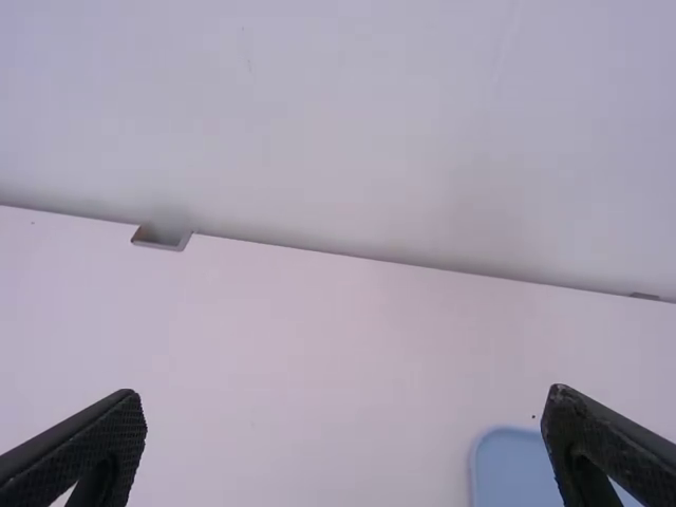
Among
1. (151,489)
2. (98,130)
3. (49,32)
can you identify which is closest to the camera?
(151,489)

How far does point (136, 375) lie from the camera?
1.219ft

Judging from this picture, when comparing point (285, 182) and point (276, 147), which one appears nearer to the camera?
point (276, 147)

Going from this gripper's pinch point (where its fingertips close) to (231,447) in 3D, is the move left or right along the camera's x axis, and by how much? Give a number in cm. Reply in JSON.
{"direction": "left", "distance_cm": 8.8}

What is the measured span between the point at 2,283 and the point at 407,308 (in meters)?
0.425

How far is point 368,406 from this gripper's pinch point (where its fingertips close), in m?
0.290

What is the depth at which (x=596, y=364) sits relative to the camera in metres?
0.410

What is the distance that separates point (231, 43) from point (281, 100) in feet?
0.201

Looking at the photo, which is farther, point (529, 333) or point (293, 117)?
point (529, 333)

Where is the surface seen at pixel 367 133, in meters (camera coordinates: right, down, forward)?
(0.026, -0.117, 0.390)

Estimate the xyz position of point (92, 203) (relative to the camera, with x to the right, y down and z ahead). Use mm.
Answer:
(-308, -69, 512)

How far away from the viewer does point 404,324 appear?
0.427 meters

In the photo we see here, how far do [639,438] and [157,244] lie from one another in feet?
1.610

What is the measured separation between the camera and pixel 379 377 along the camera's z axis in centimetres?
38.6

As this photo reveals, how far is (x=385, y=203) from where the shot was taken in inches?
17.68

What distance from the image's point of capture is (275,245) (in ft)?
1.622

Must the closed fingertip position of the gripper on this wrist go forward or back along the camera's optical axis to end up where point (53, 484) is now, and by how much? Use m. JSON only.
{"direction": "back", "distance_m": 0.028}

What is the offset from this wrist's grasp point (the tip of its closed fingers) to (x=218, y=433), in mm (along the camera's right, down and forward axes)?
(-101, 111, 247)

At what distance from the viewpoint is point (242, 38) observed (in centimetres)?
34.1

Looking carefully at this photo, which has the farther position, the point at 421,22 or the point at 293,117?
the point at 293,117

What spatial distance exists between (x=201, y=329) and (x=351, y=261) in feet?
0.590

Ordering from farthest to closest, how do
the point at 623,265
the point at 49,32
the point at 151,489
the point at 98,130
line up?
the point at 623,265, the point at 98,130, the point at 49,32, the point at 151,489

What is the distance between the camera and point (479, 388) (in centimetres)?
38.5

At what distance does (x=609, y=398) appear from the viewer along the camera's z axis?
15.21 inches

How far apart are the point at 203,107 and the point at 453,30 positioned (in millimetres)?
233

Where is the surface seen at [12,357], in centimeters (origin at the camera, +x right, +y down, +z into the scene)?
(-29.9, 9.1, 37.5)

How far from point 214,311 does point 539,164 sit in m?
0.348
